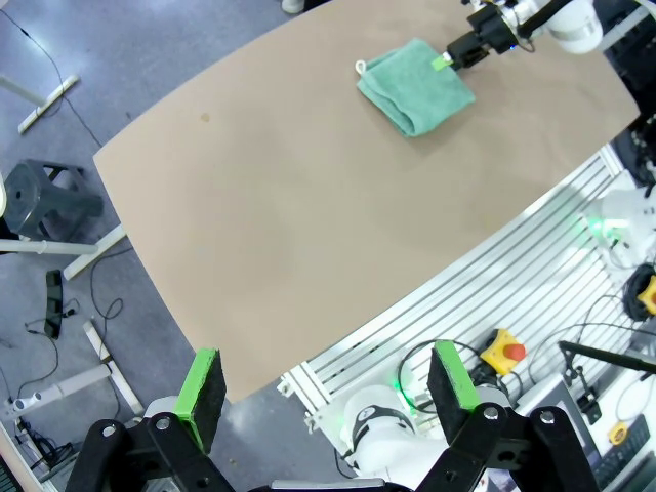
(1) What's the distance to point [260, 19] from the camera position? In meters, please. Just the number.
Solution: 1.601
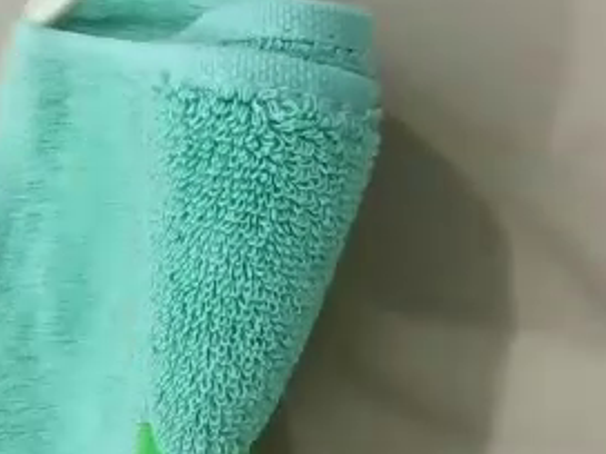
(2) What's the distance to point [281, 448] from the camera position? In meters, please. Just the number.
Solution: 0.226
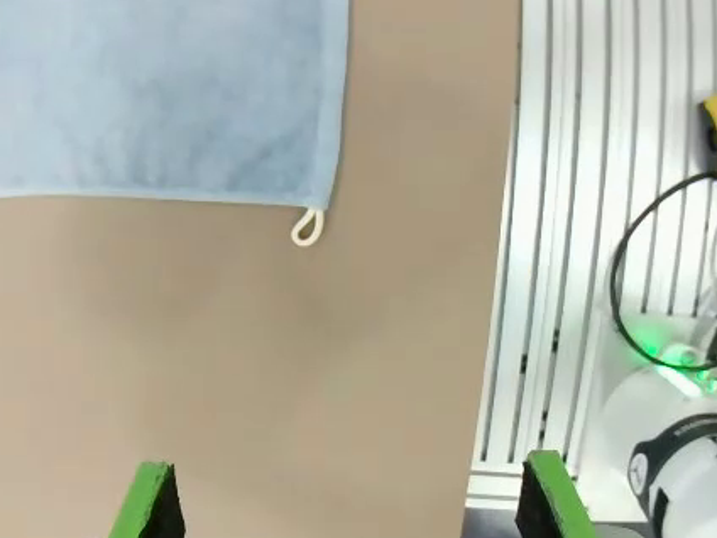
(3) What's the distance to the pale blue towel at [163, 39] from the camera position? In meters, please. Just the number.
Solution: 0.457
